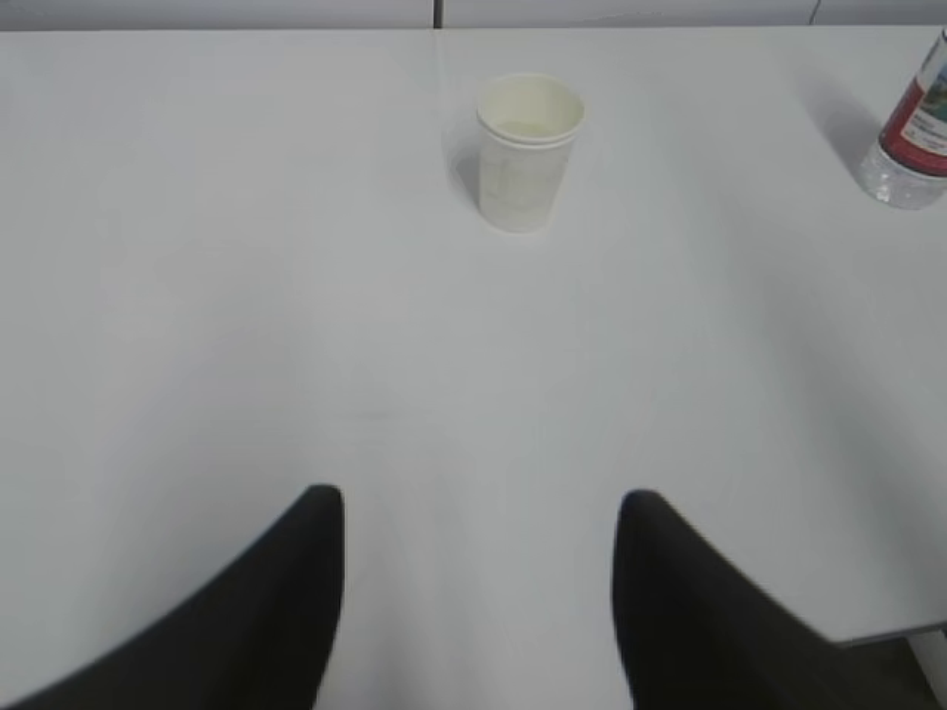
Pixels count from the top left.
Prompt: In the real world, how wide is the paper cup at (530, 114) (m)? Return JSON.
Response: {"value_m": 0.055}

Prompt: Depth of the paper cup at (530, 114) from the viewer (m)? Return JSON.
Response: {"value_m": 0.488}

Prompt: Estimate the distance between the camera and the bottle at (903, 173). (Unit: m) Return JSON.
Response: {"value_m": 0.524}

